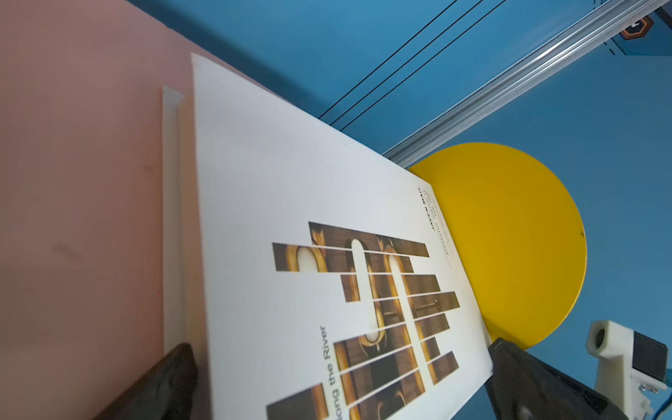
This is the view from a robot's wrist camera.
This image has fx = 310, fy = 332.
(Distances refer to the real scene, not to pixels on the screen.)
I'd like to know the distance between the spot at pixel (174, 89) and the spot at pixel (92, 151). Reply in plain English.
=> Close to 5.4 centimeters.
The spot at pixel (174, 89) — depth? Reply in plain English.
=> Around 15.2 centimeters.
From the viewpoint of this shot, is the spot at pixel (109, 156) under 6.7 centimeters away? True or false?
=> False.
